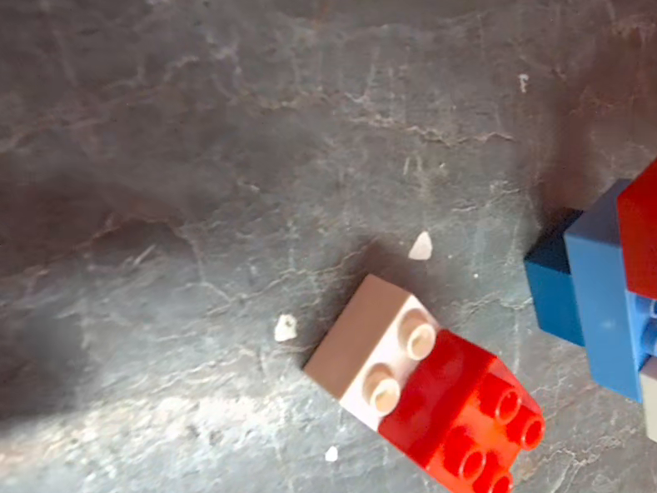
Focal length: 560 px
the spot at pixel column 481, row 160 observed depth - 17.3cm
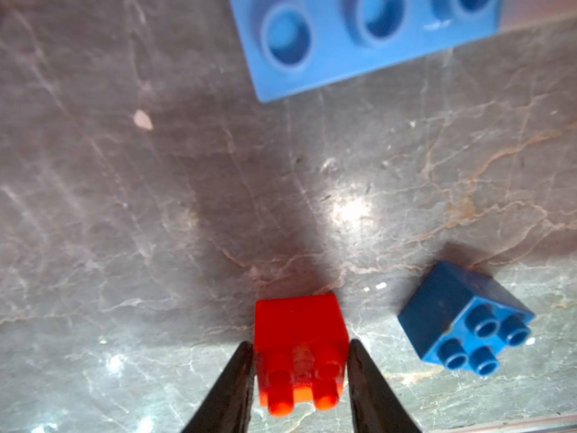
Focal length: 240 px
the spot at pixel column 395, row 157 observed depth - 7.5cm
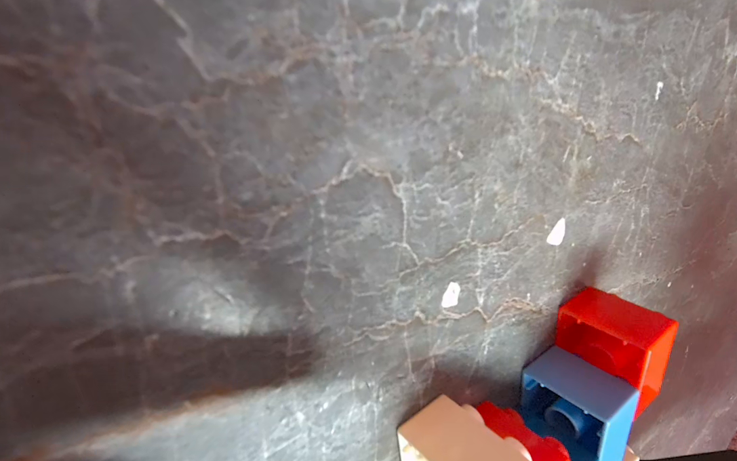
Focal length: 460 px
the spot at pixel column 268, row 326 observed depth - 9.0cm
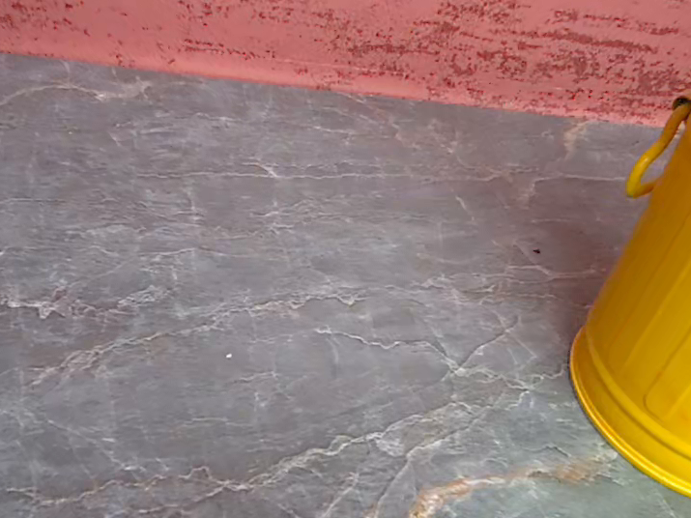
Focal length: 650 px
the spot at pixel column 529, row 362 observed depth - 27.4cm
